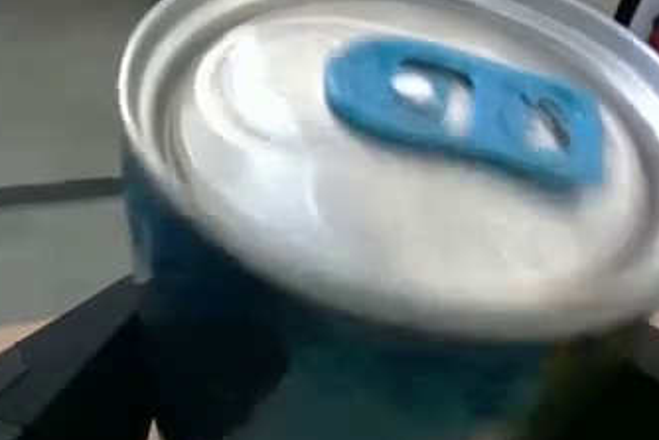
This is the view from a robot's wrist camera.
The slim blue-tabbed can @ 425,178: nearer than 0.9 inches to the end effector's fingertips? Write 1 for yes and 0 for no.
0
